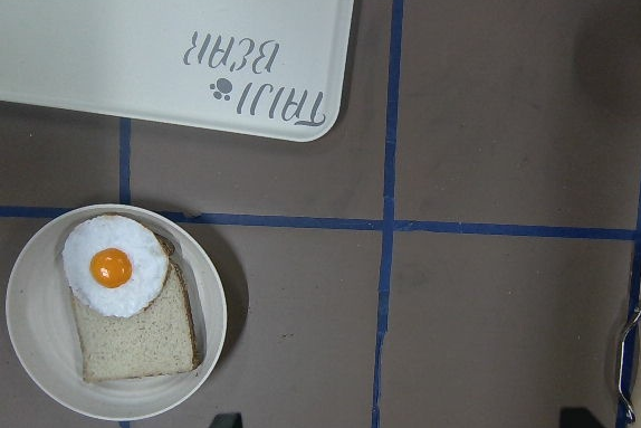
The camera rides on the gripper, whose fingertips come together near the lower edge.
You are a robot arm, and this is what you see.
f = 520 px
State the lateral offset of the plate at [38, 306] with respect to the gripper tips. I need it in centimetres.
31.2 to the left
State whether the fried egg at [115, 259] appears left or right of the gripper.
left
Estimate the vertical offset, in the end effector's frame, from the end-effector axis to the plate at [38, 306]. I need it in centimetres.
4.5 down
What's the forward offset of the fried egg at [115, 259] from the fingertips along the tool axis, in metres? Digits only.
0.300
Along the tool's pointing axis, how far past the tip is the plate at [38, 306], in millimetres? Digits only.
317
